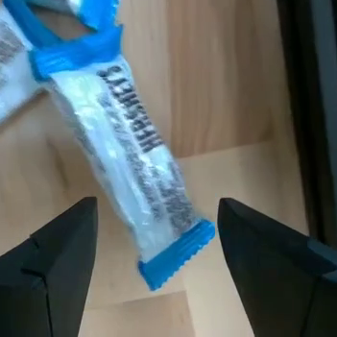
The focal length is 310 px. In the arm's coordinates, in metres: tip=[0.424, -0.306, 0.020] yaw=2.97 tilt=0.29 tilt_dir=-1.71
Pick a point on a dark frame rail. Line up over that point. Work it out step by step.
Dark frame rail: at (330, 116)
Where the gripper would land: (167, 215)
Gap right in the image ≈ 0.059 m
Gap up in the image ≈ 0.036 m
Image right, in the arm's axes = (cos(yaw), sin(yaw)) = (cos(2.97), sin(2.97)) = (-0.985, 0.171)
Image up, in the arm's axes = (-sin(yaw), cos(yaw)) = (-0.171, -0.985)
Move = gap right × image right + gap up × image up = 0.059 × (-0.985, 0.171) + 0.036 × (-0.171, -0.985) = (-0.064, -0.025) m
Goal = tip + move = (0.424, -0.306) + (-0.064, -0.025) = (0.360, -0.331) m
Length of the move = √((-0.064)² + (-0.025)²) = 0.069 m
Lined up to begin with (within 0.02 m)? 0.069 ≥ 0.02, so no
